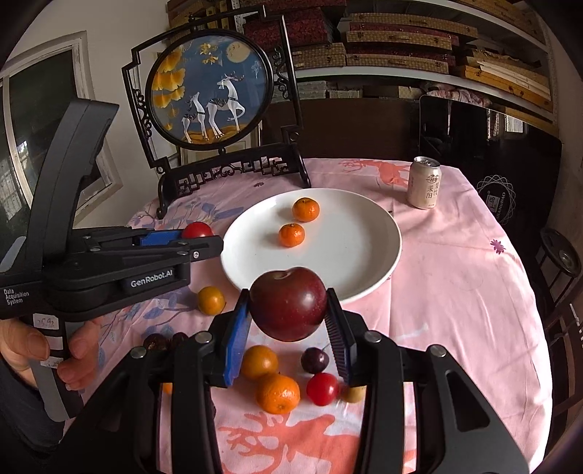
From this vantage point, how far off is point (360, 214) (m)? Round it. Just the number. 0.36
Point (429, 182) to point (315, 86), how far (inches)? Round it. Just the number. 38
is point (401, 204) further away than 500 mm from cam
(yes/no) No.
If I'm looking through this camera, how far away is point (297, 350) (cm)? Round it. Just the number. 21
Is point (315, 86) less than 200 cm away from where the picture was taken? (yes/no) Yes.
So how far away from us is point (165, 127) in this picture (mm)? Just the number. 432
